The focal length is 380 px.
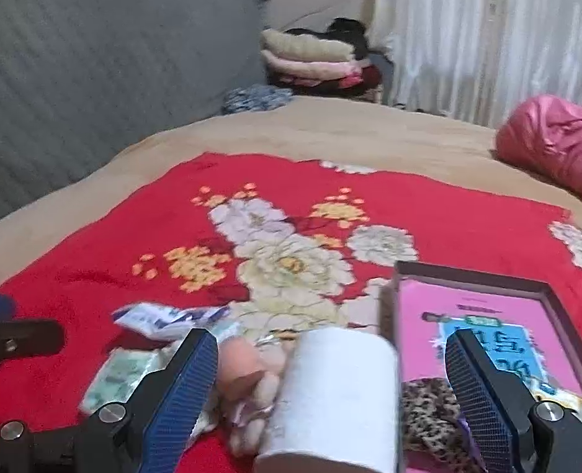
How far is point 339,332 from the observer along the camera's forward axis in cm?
29.0

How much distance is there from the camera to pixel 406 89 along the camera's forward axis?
267.5cm

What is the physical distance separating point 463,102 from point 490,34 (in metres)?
0.598

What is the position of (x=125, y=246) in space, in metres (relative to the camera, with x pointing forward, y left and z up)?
(0.507, 0.236, -0.014)

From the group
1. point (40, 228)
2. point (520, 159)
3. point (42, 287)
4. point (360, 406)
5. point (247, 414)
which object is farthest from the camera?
point (520, 159)

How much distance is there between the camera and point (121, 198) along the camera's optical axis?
66.6 centimetres

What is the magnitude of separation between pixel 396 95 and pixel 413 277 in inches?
102.34

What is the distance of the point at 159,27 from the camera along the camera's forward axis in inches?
40.37

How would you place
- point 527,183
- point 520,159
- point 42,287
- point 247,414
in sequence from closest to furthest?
point 247,414
point 42,287
point 527,183
point 520,159

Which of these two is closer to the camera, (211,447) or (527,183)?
(211,447)

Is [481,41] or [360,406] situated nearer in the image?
[360,406]

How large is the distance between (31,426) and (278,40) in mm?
2052

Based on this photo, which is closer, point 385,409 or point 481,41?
point 385,409

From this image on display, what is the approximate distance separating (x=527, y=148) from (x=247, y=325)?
106.2 centimetres

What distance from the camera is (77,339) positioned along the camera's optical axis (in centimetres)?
34.6

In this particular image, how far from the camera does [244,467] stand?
0.250 metres

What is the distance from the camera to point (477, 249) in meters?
0.574

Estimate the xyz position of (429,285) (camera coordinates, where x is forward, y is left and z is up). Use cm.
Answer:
(45.9, -17.4, -6.2)

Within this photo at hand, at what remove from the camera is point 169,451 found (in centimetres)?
8.0

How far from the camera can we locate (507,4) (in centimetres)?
213.7

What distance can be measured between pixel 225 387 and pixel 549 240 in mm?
643

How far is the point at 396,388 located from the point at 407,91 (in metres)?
2.828

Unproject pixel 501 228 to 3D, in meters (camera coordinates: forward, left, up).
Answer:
(0.635, -0.389, 0.015)
